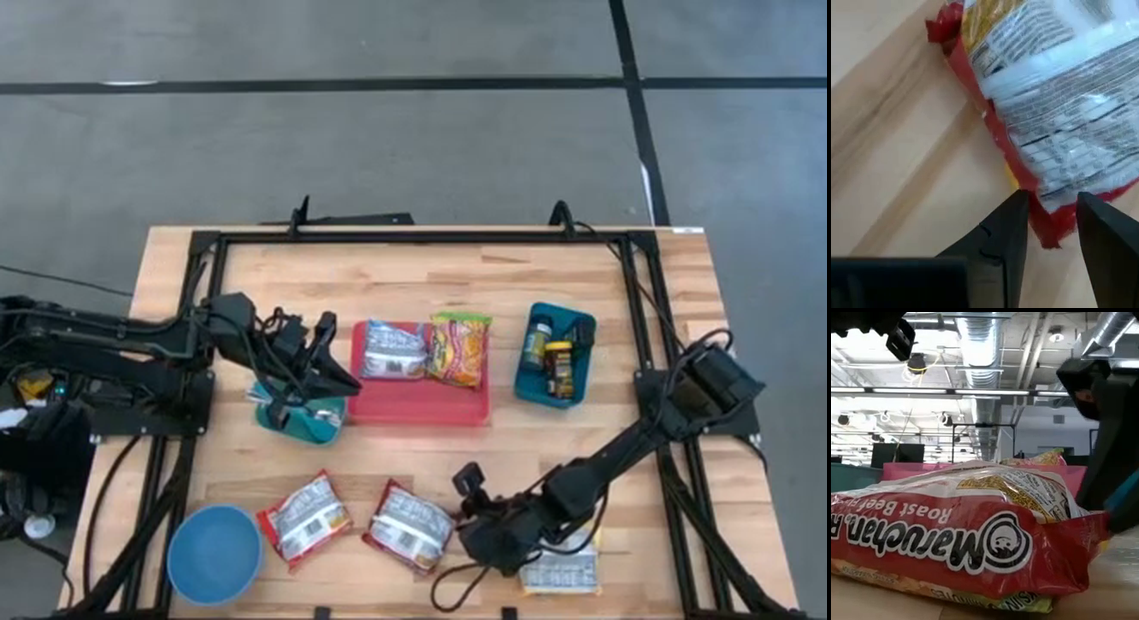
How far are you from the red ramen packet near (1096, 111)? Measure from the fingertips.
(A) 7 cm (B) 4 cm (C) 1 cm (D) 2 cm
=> B
